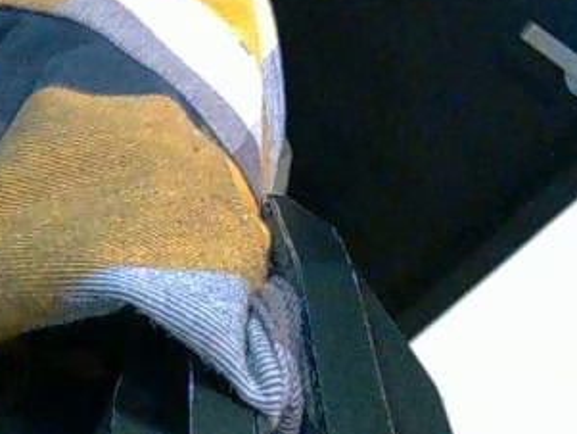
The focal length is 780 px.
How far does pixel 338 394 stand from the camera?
7.6cm

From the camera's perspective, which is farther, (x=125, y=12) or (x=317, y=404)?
(x=125, y=12)

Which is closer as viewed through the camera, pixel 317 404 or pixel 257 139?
pixel 317 404

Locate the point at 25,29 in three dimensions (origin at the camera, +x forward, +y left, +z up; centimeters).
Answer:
(10.1, 3.6, 2.6)

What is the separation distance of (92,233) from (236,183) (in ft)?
0.066

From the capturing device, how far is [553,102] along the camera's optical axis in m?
0.991

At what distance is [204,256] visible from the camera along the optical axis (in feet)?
0.242

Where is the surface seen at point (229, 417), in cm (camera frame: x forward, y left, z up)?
(7.2, 0.6, -1.8)

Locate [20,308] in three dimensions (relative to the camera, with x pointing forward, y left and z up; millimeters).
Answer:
(71, 25, -9)

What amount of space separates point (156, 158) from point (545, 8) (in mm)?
983

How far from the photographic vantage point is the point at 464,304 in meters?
0.996

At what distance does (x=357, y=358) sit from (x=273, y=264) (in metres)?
0.013

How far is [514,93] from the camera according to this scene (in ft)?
3.290

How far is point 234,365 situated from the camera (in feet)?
0.235

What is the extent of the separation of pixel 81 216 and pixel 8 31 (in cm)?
4.5

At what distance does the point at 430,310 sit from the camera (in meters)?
1.006

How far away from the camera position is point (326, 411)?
74mm

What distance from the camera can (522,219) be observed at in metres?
0.947
